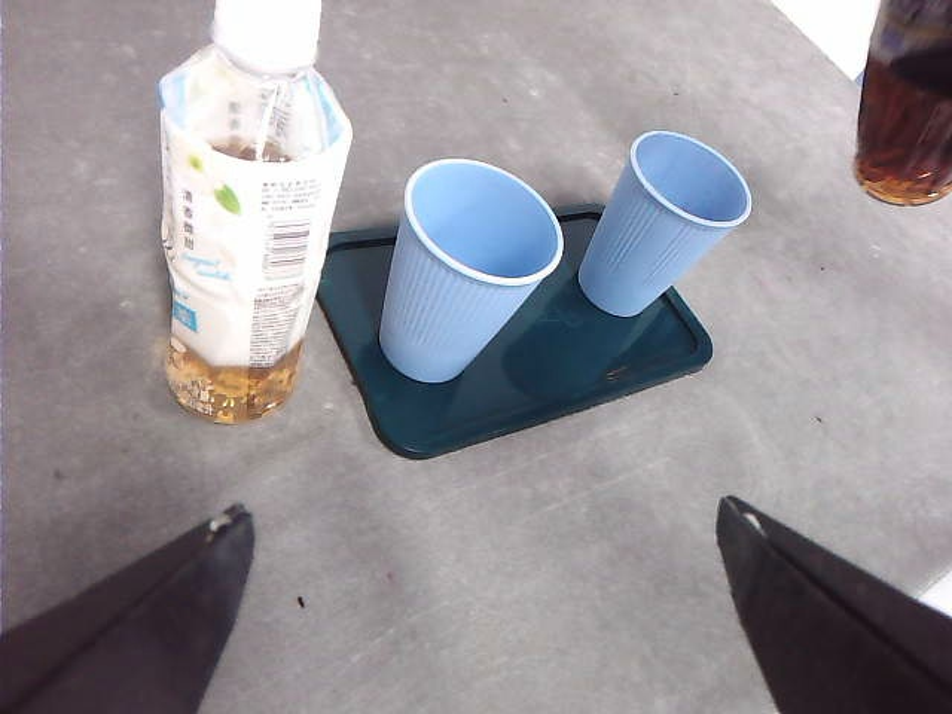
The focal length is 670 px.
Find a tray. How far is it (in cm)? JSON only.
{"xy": [563, 357], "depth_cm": 45.1}
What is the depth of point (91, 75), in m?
0.45
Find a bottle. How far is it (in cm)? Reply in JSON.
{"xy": [256, 127], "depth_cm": 22.0}
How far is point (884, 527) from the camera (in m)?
0.47
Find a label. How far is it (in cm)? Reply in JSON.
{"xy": [246, 223], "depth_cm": 23.5}
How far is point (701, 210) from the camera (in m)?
0.46
